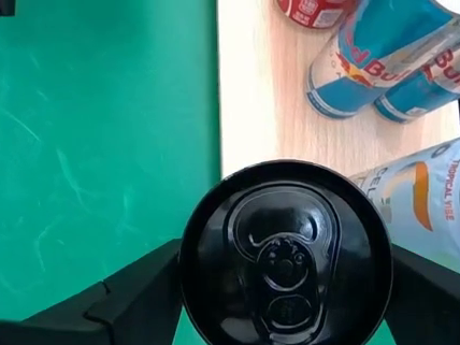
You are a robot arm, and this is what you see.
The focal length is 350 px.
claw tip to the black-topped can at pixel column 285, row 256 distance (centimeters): 1.8
